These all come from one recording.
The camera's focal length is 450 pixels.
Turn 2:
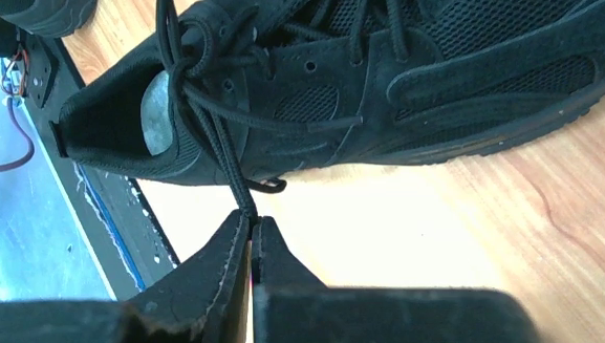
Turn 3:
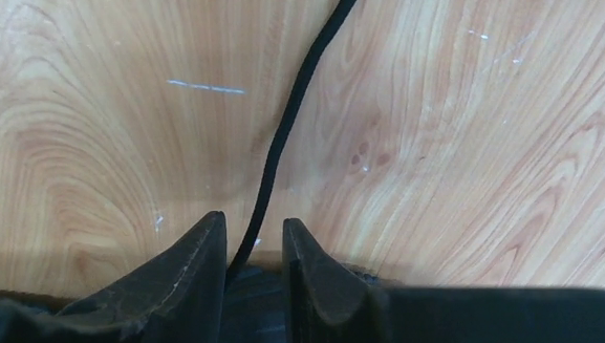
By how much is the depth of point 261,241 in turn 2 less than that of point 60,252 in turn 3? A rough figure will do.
4 centimeters
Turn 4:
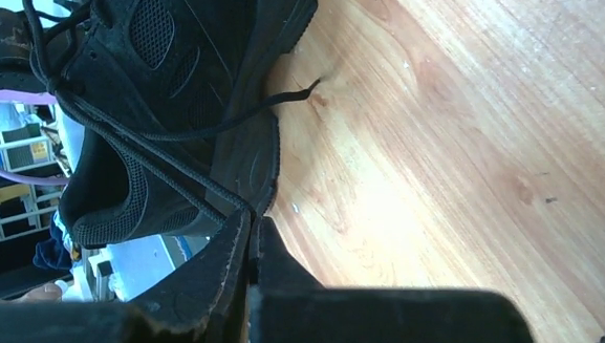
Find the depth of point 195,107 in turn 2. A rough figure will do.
16 centimeters
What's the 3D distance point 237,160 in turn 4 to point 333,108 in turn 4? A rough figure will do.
6 centimeters
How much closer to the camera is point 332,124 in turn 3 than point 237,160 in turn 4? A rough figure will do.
10 centimeters
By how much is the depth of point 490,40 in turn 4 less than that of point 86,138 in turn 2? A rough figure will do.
7 centimeters
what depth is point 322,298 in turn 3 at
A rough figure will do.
8 centimeters
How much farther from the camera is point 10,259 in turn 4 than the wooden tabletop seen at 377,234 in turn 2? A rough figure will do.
413 centimeters
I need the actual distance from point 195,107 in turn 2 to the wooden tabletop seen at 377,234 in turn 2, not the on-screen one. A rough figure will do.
13 centimeters
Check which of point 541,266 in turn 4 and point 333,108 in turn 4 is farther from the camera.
point 333,108 in turn 4
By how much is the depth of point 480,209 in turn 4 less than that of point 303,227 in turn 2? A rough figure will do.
11 centimeters
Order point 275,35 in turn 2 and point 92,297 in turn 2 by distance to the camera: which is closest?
point 275,35 in turn 2
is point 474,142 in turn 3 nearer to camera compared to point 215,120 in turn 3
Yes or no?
no
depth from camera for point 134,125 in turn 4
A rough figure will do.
21 centimeters
